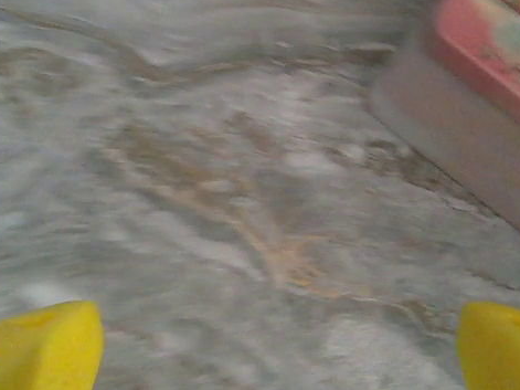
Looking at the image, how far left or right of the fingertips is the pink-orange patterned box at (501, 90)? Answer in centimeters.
Something like 11.8 centimeters right.
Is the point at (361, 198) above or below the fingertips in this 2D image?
The point at (361, 198) appears above the fingertips in the 2D image.
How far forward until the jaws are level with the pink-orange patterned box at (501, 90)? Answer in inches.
6.1 inches ahead.
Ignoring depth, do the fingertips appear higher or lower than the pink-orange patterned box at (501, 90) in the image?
In the image, the fingertips appear lower than the pink-orange patterned box at (501, 90).
